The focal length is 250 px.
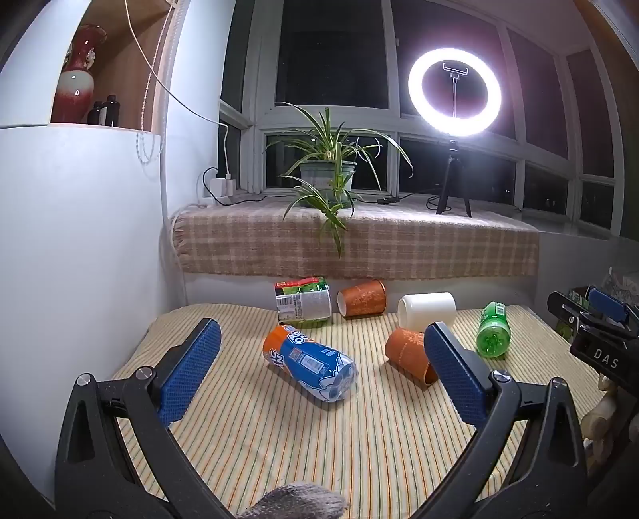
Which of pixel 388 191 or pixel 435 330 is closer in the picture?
pixel 435 330

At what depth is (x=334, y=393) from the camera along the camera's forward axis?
0.251 metres

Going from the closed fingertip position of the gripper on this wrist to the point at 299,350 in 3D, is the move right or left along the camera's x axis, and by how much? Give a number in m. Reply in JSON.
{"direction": "left", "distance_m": 0.026}

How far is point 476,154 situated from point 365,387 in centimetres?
139.1

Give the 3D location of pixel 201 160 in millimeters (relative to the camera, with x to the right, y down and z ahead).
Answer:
(-341, -266, 610)

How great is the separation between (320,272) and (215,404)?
32.6 cm

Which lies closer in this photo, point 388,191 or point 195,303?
point 195,303

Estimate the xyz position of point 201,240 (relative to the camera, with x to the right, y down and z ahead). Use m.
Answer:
(-0.255, -0.029, 0.487)

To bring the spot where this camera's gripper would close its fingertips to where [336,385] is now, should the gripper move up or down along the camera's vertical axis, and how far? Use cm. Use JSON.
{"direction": "down", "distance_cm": 11.4}

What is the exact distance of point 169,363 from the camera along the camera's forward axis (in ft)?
0.226

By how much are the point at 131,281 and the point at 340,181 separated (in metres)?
0.441

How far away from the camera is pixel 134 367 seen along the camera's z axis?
0.270 meters

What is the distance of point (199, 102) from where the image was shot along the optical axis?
53.6cm

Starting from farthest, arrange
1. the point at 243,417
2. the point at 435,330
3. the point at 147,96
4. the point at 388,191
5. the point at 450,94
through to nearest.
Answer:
the point at 388,191, the point at 450,94, the point at 147,96, the point at 243,417, the point at 435,330

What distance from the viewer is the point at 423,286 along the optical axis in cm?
50.8

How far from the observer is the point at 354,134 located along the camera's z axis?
111.0 centimetres

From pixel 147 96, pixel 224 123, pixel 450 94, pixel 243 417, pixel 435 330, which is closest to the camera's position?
pixel 435 330

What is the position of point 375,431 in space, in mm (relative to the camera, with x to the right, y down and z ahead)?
(63, 204, 222)

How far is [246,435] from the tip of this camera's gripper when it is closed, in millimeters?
205

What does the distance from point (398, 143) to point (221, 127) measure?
2.698ft

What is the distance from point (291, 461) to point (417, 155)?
4.306ft

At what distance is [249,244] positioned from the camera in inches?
19.22

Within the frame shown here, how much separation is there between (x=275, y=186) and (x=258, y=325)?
0.920 meters

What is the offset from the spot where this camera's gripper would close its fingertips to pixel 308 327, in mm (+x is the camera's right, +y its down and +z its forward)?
(-22, 100, 307)

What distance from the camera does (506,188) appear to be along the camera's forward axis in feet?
3.813

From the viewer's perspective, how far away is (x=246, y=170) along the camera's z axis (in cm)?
110.0

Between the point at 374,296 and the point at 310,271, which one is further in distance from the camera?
the point at 310,271
